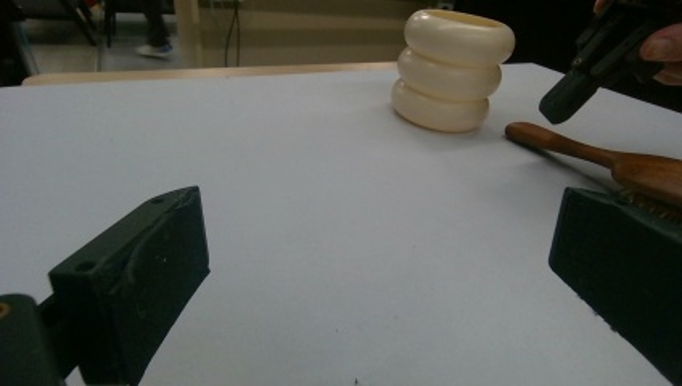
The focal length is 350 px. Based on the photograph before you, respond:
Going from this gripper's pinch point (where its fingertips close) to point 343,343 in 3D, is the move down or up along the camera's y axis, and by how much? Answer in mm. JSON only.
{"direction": "down", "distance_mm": 64}

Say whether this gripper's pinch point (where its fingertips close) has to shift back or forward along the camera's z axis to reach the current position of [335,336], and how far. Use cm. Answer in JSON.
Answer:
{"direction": "forward", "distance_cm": 4.3}

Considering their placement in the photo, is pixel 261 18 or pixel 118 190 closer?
pixel 118 190

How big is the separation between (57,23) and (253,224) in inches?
159.23

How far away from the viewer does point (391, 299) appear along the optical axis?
0.572 feet

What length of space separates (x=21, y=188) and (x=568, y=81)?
40.5 cm

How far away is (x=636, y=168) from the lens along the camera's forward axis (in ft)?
0.850

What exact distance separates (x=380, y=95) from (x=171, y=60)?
2724mm

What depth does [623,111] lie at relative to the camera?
0.484m

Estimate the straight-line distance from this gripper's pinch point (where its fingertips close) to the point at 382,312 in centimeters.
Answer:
8.0

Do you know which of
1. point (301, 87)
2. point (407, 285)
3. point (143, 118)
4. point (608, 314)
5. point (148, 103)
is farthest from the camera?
point (301, 87)

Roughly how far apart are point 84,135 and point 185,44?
5.409ft

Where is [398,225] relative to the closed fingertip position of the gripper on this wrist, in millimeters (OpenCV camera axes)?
(26, 19, 112)

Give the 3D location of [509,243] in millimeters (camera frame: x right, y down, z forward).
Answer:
(107, 32, 222)

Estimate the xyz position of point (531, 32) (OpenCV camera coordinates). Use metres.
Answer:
(0.682, -0.575, 1.241)

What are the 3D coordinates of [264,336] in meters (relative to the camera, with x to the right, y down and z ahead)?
(-0.033, 0.062, 0.150)

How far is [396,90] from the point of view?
14.21 inches

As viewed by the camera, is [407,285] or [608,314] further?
[407,285]

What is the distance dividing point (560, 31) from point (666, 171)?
1.152 metres

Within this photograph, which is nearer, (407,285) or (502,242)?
(407,285)

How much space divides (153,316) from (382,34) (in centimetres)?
189.1

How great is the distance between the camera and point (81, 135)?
0.266m

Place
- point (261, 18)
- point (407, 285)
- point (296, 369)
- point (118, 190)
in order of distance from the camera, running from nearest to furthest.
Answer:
1. point (296, 369)
2. point (407, 285)
3. point (118, 190)
4. point (261, 18)

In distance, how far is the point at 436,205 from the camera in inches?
9.76

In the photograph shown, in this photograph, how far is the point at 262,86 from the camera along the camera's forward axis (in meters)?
0.401

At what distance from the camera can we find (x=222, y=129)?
11.93 inches

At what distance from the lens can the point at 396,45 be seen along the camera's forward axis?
1827 mm
